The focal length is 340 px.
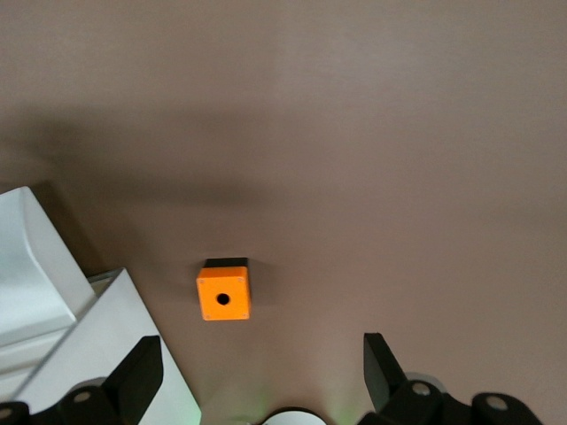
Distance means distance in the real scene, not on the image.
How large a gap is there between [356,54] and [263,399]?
647mm

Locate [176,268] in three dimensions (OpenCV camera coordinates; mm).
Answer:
(-185, 93, 580)

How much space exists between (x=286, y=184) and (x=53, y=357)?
364 millimetres

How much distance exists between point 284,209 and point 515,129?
357 mm

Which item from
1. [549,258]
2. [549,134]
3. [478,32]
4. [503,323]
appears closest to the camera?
[478,32]

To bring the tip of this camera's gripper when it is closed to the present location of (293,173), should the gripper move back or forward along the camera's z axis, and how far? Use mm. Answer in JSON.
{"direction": "forward", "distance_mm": 356}

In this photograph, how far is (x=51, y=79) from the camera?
1.564 ft

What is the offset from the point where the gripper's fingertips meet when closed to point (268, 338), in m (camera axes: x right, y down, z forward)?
(-0.020, 0.170, 0.467)

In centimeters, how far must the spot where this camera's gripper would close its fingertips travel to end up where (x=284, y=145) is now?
37.8

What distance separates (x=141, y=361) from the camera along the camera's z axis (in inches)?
5.02

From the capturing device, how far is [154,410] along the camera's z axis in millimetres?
533

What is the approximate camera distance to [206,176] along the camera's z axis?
1.717 feet

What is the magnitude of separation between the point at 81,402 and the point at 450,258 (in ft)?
1.879

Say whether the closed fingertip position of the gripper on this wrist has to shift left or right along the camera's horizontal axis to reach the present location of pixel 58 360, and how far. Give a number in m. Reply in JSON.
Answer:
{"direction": "left", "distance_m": 0.247}

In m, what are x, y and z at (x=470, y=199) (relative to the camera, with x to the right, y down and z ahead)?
(0.288, -0.022, 0.531)

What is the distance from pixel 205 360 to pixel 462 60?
656 millimetres

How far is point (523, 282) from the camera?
1.907 ft

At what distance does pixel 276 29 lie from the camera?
452 millimetres

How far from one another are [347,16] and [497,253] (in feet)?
1.436

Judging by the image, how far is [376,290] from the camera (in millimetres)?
591

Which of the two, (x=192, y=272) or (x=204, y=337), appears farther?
(x=204, y=337)

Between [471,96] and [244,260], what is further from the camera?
[244,260]

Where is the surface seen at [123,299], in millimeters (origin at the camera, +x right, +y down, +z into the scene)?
(-257, 136, 539)

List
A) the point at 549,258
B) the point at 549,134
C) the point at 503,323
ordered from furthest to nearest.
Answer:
the point at 503,323
the point at 549,258
the point at 549,134

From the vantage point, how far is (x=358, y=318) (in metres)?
0.612

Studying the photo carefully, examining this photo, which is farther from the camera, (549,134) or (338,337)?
(338,337)

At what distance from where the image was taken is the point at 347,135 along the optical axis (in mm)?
499
